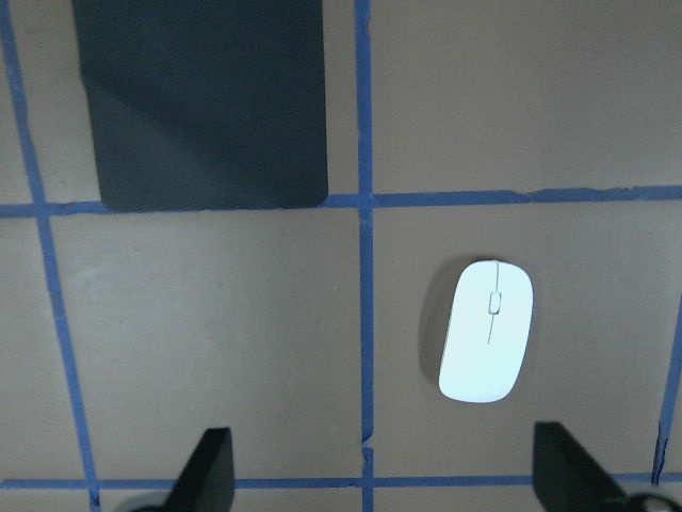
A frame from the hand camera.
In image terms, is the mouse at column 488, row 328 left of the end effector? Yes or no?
no

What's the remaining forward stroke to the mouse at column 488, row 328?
0.192 m forward.

